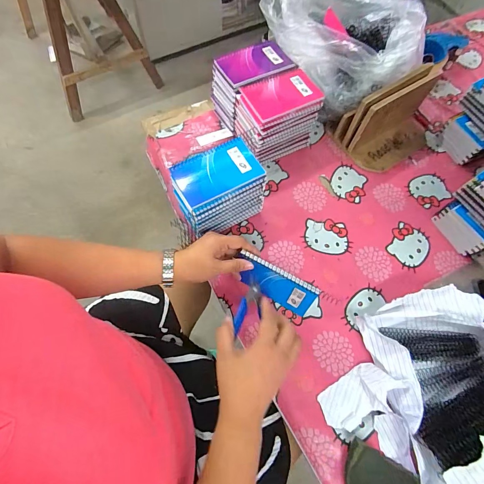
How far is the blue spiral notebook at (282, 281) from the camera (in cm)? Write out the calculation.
Edges: (238, 254), (318, 297)
True size ~ 14.3 cm
Apparent size = sqrt((318 - 238)**2 + (297 - 254)**2) = 91 px
Focal length ~ 300 px
Depth = focal length * true size / apparent size = 300 * 14.3 / 91 = 47.1 cm
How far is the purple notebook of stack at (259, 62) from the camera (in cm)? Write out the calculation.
Edges: (213, 63), (295, 65)
True size ~ 15.7 cm
Apparent size = sqrt((295 - 213)**2 + (65 - 63)**2) = 82 px
Depth = focal length * true size / apparent size = 300 * 15.7 / 82 = 57.4 cm
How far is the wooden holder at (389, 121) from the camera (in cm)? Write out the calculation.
Edges: (333, 131), (446, 62)
True size ~ 26.4 cm
Apparent size = sqrt((446 - 333)**2 + (131 - 62)**2) = 132 px
Depth = focal length * true size / apparent size = 300 * 26.4 / 132 = 60.0 cm
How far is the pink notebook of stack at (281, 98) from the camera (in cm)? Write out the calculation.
Edges: (247, 110), (315, 84)
True size ~ 13.2 cm
Apparent size = sqrt((315 - 247)**2 + (110 - 84)**2) = 73 px
Depth = focal length * true size / apparent size = 300 * 13.2 / 73 = 54.2 cm
